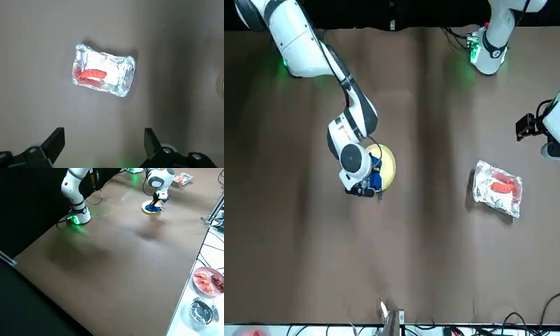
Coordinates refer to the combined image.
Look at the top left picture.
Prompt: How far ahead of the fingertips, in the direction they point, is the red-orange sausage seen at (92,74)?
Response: Something like 0.383 m.

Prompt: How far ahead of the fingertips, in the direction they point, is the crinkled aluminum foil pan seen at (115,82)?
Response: Something like 0.386 m.

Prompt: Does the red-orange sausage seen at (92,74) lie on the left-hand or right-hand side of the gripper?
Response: Left, judging by the image.

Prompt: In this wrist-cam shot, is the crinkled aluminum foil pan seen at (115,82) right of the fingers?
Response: yep

